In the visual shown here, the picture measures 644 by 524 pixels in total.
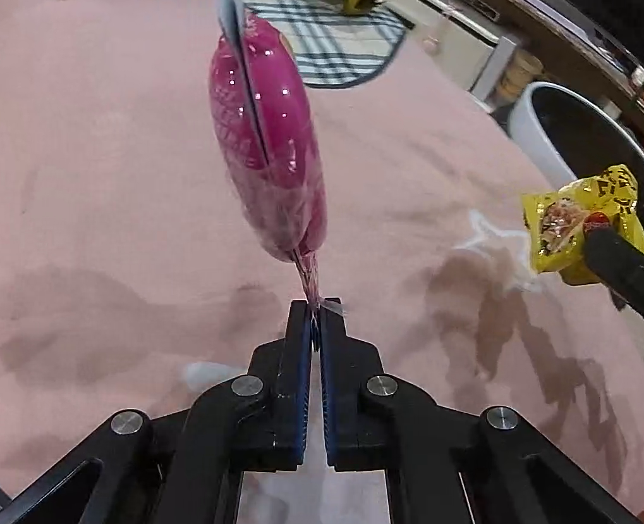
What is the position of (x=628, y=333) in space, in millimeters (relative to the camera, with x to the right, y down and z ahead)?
(207, 57, 202)

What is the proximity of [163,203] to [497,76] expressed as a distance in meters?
1.117

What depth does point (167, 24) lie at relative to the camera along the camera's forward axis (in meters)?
0.220

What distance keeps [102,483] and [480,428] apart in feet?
0.226

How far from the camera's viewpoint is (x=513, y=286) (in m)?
0.187

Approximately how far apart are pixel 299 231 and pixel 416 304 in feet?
0.300

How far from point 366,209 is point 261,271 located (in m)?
0.063

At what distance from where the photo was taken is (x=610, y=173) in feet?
0.447

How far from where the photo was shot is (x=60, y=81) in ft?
0.557

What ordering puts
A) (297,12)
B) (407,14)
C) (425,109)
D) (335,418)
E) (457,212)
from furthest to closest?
(407,14) > (297,12) > (425,109) > (457,212) > (335,418)

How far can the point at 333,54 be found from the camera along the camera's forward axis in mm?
252

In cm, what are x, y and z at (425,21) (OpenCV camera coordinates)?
(31.8, -70.2, 97.0)

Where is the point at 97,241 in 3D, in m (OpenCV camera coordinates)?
(-0.090, -0.006, 0.139)

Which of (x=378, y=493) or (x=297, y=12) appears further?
(x=297, y=12)

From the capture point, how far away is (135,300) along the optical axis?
0.436ft

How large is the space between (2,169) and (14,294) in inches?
2.69

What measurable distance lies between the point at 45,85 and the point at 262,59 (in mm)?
188

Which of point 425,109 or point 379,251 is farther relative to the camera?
point 425,109

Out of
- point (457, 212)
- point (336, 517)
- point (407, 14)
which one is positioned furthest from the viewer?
point (407, 14)

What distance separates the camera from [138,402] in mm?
116

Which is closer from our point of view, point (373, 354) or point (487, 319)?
point (373, 354)

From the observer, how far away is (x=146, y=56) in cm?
19.8

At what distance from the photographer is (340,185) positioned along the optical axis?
0.622ft
